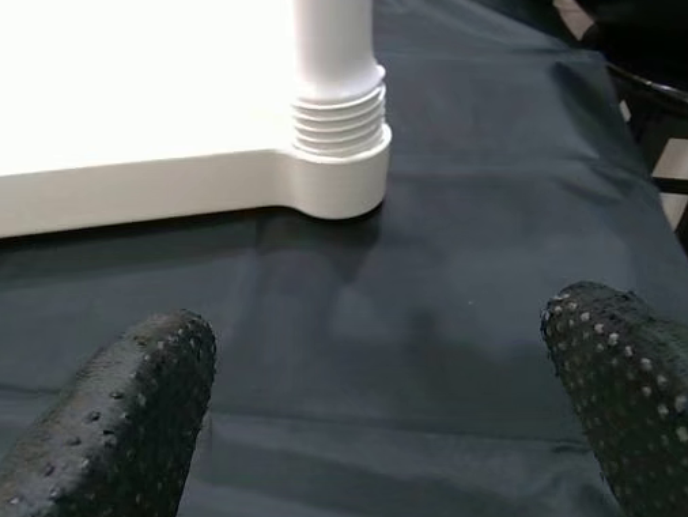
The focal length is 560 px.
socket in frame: True
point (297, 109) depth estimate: 10.5 in
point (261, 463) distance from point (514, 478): 3.6 in
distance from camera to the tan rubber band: No tan rubber band in view
